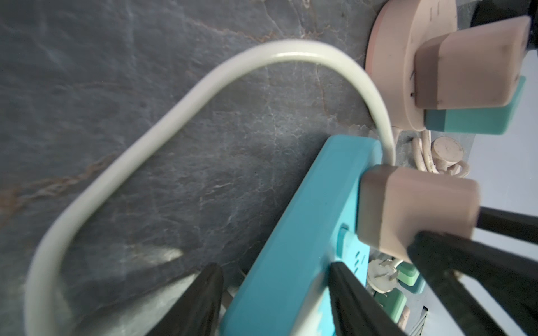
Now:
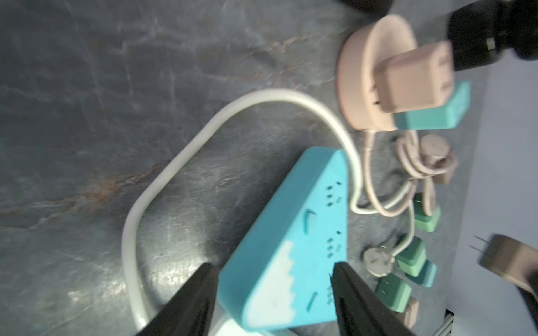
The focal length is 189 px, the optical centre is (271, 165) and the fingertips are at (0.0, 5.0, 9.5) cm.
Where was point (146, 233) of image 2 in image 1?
[82, 273]
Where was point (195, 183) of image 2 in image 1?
[168, 193]
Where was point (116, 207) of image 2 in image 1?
[18, 237]
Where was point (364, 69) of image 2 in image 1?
[408, 46]
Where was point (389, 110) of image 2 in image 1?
[425, 106]
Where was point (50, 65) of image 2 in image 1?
out of view
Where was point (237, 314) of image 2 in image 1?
out of view
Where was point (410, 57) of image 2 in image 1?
[478, 35]
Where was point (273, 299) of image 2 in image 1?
out of view
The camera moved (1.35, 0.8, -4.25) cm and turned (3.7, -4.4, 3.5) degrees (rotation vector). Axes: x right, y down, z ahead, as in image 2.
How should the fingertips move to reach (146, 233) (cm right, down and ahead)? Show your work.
In image 1: (82, 273)
Lens distortion: small
With the camera's turn undone = (82, 273) rotated by (-3.7, 4.4, -3.5) degrees = (109, 292)
Parallax in y = 292 - 233 = 59 px
Pixels from centre = 292 - 165 = 127 px
Depth = (focal length * move down - pixels from centre * move ahead) / parallax = (189 * 0.8 - 127 * (-4.25)) / 59 = (151.2 - (-539.75)) / 59 = 690.95 / 59 = 11.7 cm
Right of the camera: about -7.7 cm
Down from the camera: about 4.0 cm
From the fingertips = (right, down, depth) - fingertips = (-7.7, 4.0, 11.7) - (0.0, 5.0, 9.5) = (-7.7, -1.0, 2.2) cm
Between the fingers? no
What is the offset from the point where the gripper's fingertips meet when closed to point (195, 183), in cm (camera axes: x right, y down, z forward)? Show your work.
In image 1: (168, 193)
Lens distortion: small
With the camera's turn undone = (168, 193) rotated by (-3.7, 4.4, -3.5) degrees = (187, 210)
Parallax in y = 210 - 183 = 27 px
Pixels from centre = 210 - 165 = 45 px
Depth = (focal length * move down - pixels from centre * move ahead) / parallax = (189 * 0.8 - 45 * (-4.25)) / 27 = (151.2 - (-191.25)) / 27 = 342.45 / 27 = 12.7 cm
Right of the camera = (x - centre x) * depth / focal length = (195 - 271) * 12.7 / 189 = -5.1 cm
Down from the camera = (y - centre y) * depth / focal length = (183 - 165) * 12.7 / 189 = 1.2 cm
From the fingertips = (right, down, depth) - fingertips = (-5.1, 1.2, 12.7) - (0.0, 5.0, 9.5) = (-5.1, -3.8, 3.2) cm
Between the fingers? no
